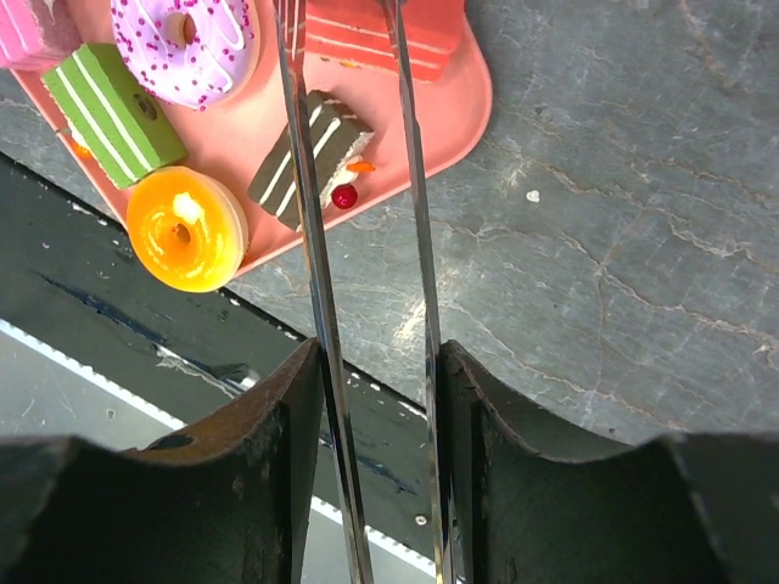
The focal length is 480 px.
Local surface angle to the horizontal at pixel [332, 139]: 3°
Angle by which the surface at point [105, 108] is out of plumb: 89°
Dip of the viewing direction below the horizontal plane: 66°
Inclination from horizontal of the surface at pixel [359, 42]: 27°
